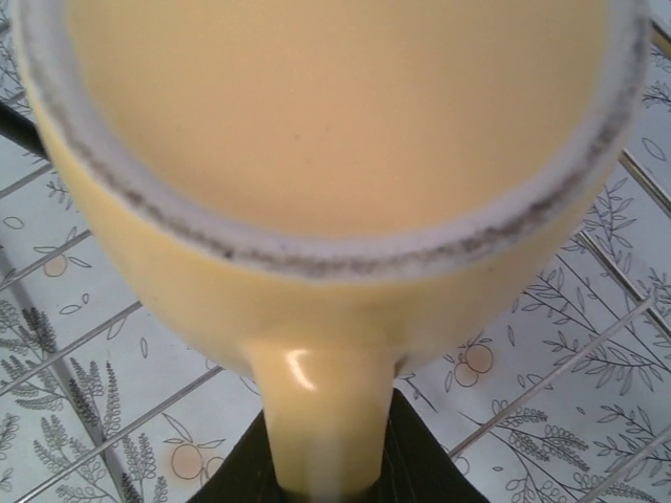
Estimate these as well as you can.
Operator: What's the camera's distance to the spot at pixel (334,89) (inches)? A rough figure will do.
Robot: 2 inches
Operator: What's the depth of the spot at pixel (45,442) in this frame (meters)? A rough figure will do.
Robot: 0.15 meters
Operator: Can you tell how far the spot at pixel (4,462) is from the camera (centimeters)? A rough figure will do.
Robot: 15 centimeters
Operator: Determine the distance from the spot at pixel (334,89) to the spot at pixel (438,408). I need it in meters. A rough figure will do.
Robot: 0.14 meters
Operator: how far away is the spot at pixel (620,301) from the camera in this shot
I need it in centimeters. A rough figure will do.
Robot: 16 centimeters
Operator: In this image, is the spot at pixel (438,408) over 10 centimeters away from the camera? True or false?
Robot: True
